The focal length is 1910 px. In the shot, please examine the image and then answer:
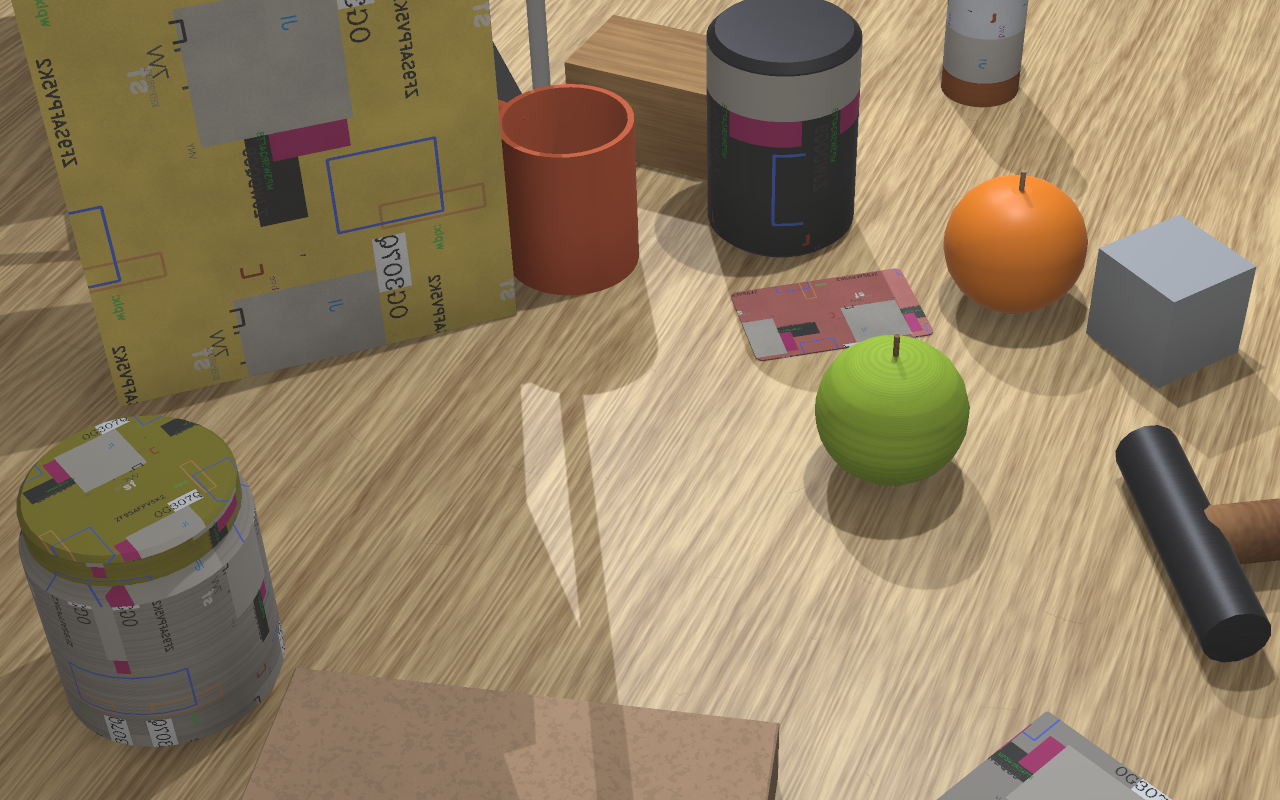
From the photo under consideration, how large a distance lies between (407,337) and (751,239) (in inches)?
6.94

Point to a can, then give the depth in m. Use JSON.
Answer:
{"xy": [782, 124], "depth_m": 0.893}

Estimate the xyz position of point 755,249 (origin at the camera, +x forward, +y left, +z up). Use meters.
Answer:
(0.942, -0.057, 0.074)

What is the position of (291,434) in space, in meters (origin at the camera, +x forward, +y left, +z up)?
(0.854, 0.156, -0.015)

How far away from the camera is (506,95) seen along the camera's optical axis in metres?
1.042

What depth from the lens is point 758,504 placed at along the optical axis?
2.658 ft

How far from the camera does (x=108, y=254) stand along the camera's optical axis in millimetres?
822

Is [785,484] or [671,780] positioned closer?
[671,780]

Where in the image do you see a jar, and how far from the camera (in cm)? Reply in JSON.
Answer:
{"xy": [150, 580], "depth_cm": 66.2}

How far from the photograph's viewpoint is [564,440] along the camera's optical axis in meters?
0.846

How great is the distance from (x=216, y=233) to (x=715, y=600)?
0.273m

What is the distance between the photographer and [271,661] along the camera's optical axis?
2.384 feet

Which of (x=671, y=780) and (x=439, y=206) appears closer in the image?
(x=671, y=780)

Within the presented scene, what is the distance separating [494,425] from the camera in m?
0.855

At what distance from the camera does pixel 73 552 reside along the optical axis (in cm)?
65.5

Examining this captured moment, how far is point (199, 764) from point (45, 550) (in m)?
0.107

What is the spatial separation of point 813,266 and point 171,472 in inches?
14.62

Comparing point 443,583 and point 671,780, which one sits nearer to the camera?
point 671,780

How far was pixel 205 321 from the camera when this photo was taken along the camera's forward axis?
2.819 feet
